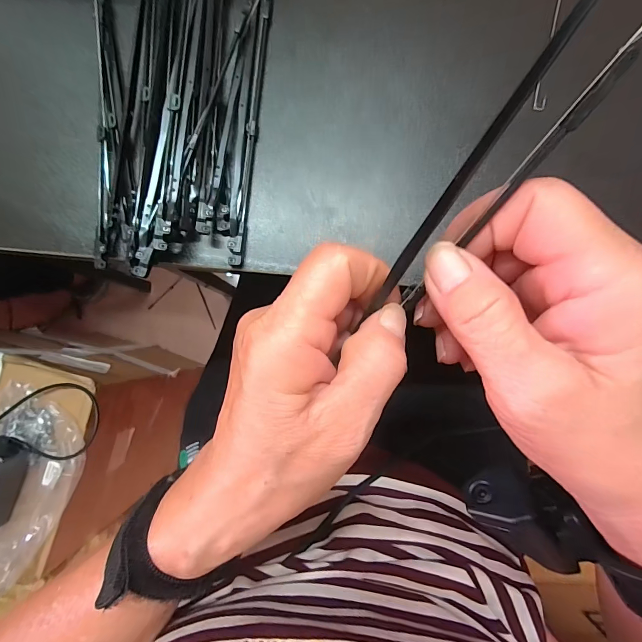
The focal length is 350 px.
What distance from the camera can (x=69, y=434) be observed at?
19.03 inches

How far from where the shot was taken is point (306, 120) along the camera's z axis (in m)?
0.23

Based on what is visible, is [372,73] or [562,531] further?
[372,73]

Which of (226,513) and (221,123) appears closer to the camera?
(226,513)

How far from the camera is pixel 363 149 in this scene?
22.2 cm

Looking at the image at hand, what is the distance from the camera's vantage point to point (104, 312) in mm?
985

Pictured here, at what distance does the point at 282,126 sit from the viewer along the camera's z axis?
0.22 m

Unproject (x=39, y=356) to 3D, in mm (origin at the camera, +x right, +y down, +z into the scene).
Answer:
(-461, 58, 551)

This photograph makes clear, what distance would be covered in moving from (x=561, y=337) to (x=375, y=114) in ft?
0.57

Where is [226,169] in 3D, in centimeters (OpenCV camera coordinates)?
(-5.9, -9.3, 21.7)

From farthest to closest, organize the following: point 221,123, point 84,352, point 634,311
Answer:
point 84,352 → point 221,123 → point 634,311

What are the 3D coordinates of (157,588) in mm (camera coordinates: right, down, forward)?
(-69, 113, 142)

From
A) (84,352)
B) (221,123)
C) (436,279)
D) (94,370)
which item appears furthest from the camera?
(84,352)

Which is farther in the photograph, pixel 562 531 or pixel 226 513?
pixel 562 531

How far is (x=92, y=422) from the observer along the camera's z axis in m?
0.48

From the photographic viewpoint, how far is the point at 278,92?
22.6 centimetres

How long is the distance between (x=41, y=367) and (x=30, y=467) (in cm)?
14.8

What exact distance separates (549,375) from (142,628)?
21.2 centimetres

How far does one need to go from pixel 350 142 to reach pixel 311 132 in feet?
0.08

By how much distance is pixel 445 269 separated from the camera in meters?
0.13

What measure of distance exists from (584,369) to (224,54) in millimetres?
254

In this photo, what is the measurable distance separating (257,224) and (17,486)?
1.842 ft

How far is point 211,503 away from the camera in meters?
0.14
